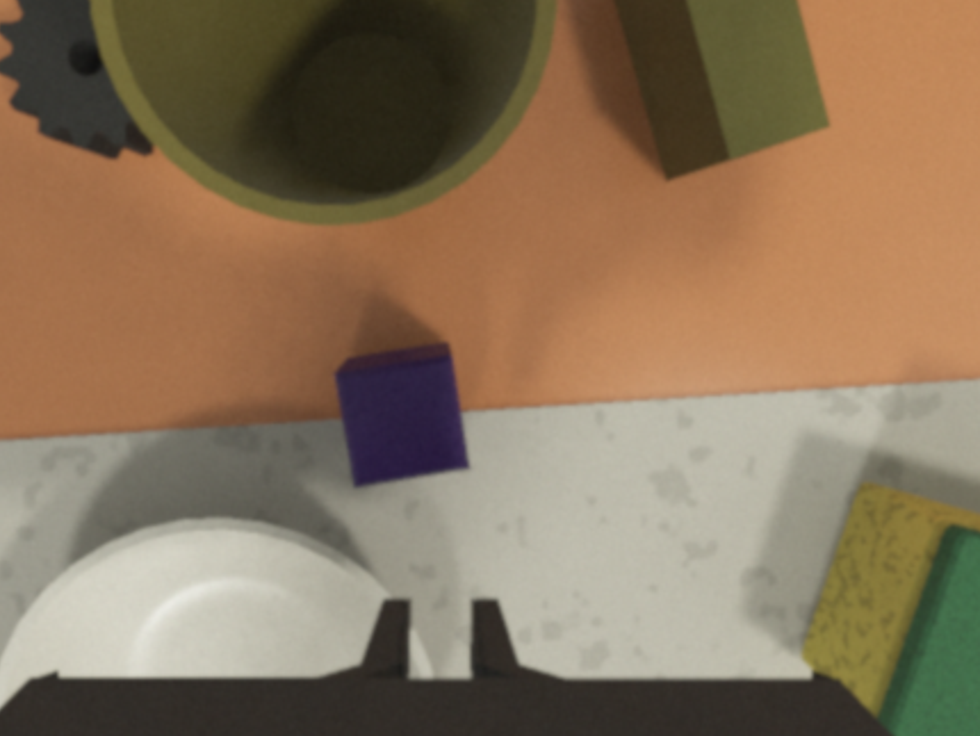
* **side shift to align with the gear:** Left 0.090 m.
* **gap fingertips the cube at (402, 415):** 0.047 m.
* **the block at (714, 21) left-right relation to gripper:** Right.
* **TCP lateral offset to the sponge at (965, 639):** Right 0.125 m.
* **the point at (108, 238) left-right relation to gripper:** Left.
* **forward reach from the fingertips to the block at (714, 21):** 0.014 m.
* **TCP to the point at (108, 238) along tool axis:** 0.047 m.
